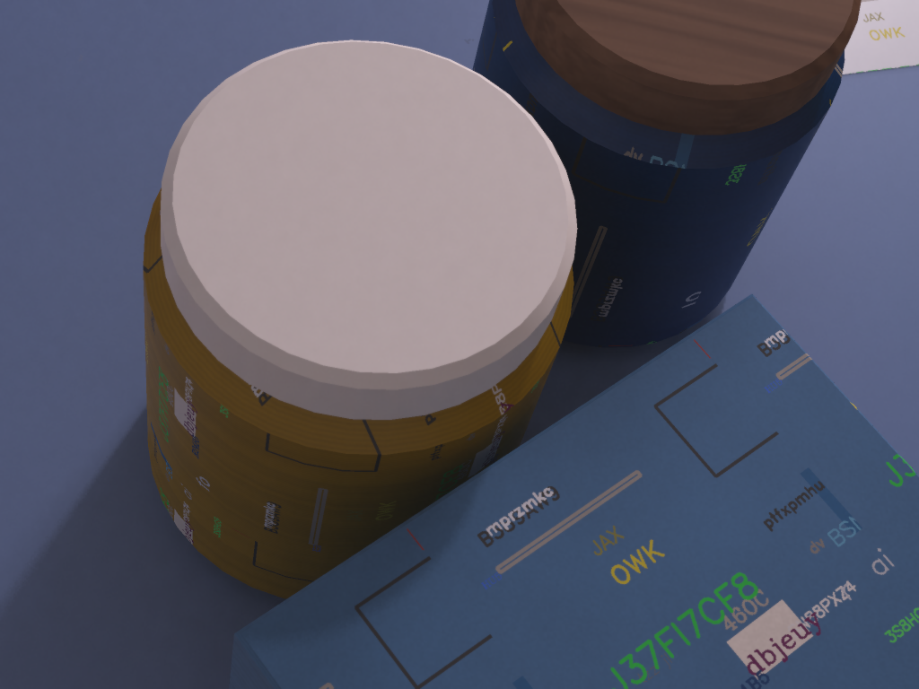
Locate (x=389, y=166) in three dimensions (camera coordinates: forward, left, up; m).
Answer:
(0.295, 0.012, 0.031)

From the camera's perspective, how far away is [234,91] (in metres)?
0.298

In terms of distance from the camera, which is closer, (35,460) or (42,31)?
(35,460)

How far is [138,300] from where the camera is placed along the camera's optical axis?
0.387 metres

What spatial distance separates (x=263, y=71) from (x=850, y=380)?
0.572 feet

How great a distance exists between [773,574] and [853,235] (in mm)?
155

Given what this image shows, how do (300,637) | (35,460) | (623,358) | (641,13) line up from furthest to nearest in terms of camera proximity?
(623,358), (35,460), (641,13), (300,637)

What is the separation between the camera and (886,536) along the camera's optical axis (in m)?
0.300

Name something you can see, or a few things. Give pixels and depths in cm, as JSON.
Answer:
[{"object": "jar", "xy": [345, 300], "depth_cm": 28.1}]

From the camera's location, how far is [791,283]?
1.365ft

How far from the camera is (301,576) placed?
0.339 metres

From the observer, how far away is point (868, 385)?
1.328 ft

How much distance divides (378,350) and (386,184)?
0.108 ft

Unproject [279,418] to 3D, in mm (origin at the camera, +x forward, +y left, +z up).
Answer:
(288, 31, -13)

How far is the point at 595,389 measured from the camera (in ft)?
1.290

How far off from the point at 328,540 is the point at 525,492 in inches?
1.86

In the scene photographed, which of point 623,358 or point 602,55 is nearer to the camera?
point 602,55

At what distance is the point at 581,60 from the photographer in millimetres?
320
